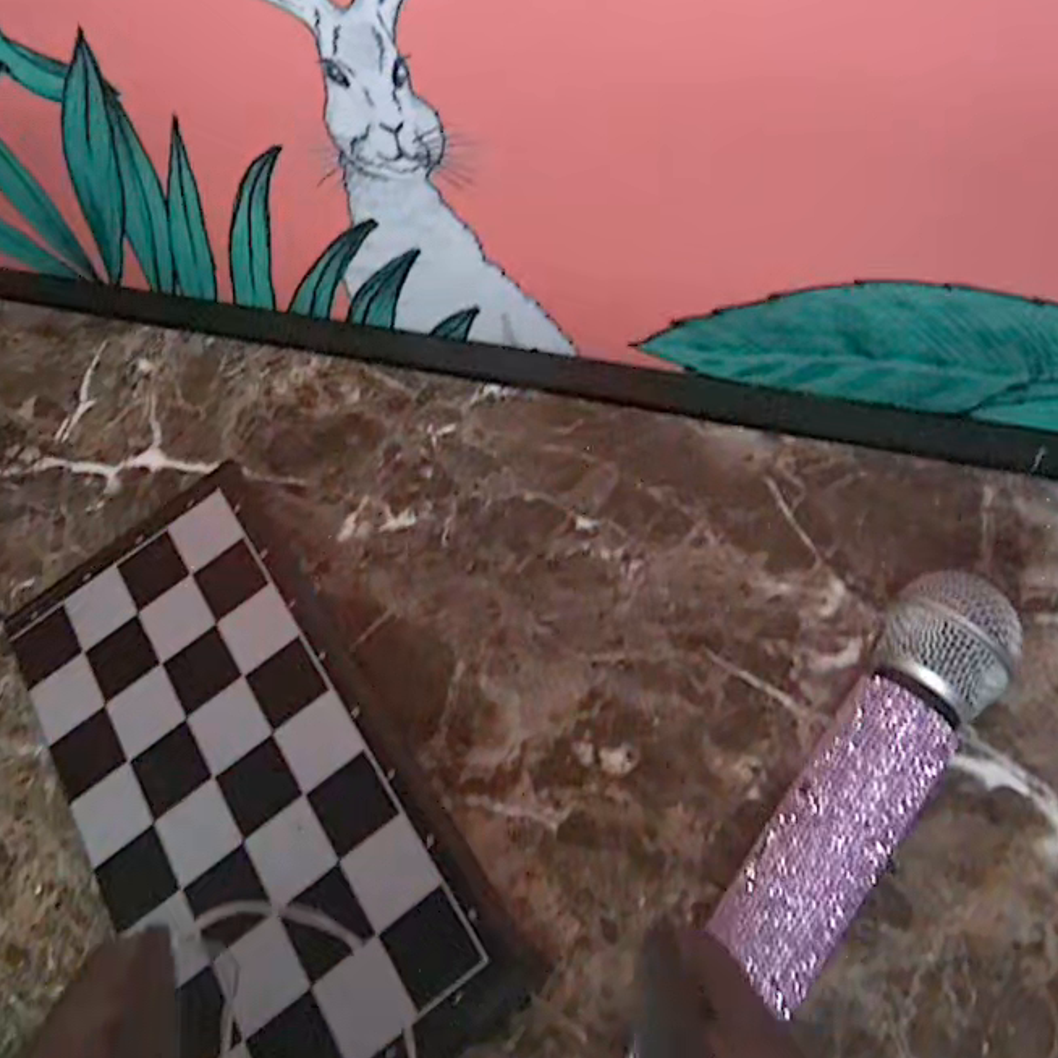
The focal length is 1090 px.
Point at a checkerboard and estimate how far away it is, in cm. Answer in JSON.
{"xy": [233, 782], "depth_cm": 48.6}
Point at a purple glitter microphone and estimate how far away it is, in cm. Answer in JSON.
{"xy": [945, 647], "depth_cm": 42.3}
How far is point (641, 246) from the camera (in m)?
0.55
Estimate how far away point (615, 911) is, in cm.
44.4
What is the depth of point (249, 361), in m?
0.66
